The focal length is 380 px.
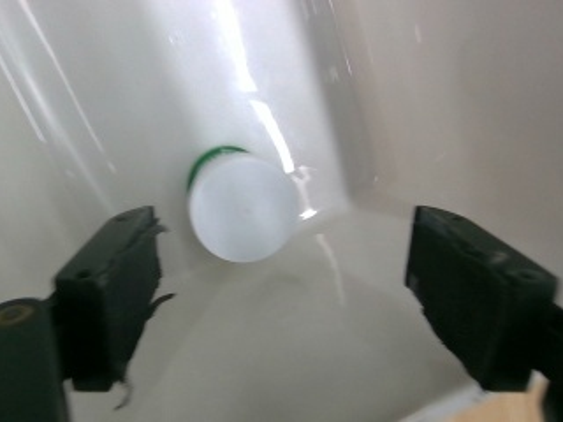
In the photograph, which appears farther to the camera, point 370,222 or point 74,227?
point 370,222

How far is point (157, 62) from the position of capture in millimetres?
170

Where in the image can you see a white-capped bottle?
(243, 208)

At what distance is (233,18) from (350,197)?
0.107m

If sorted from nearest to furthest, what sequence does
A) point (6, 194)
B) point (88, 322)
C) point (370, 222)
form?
1. point (88, 322)
2. point (6, 194)
3. point (370, 222)

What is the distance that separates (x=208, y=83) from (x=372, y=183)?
10.0cm

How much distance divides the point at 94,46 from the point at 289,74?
0.090 metres

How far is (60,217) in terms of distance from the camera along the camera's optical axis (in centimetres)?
17.4

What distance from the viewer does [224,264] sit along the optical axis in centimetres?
19.9

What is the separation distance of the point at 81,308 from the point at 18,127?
0.439ft

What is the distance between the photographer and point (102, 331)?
0.071 meters

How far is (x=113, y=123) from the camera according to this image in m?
0.171

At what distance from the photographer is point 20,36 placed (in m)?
0.154

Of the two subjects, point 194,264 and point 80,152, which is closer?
point 80,152

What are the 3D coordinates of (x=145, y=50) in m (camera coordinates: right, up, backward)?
(-0.062, 0.073, -0.168)

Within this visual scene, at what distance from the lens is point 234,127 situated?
0.607ft

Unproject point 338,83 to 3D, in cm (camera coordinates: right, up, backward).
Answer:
(2.8, 6.4, -19.3)

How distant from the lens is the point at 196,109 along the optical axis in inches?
7.04
